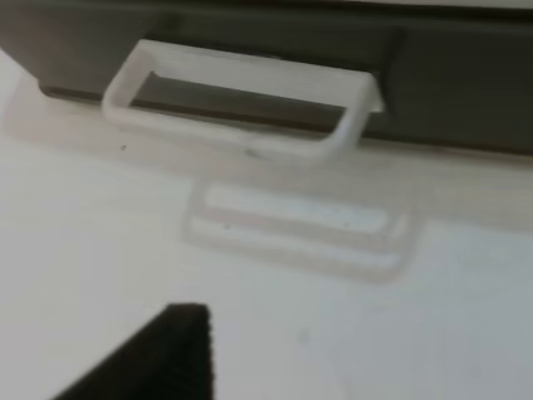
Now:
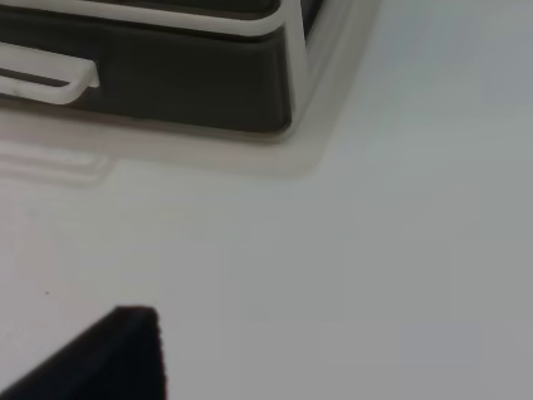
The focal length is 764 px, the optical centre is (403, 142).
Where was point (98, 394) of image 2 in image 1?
on the gripper
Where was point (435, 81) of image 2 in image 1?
out of view
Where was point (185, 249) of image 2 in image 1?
out of view
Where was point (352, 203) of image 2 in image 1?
out of view
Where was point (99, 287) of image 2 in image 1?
out of view
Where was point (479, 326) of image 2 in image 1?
out of view
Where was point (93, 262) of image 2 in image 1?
out of view
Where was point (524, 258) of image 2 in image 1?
out of view
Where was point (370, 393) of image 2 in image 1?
out of view
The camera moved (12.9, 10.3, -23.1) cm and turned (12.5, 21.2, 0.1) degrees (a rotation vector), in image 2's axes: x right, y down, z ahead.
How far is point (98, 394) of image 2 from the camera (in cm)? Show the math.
In image 1: it moves with the camera, so can't triangulate
Depth ≈ 9.7 cm
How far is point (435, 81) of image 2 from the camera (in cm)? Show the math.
In image 1: out of view, so can't triangulate
Depth ≈ 56.1 cm
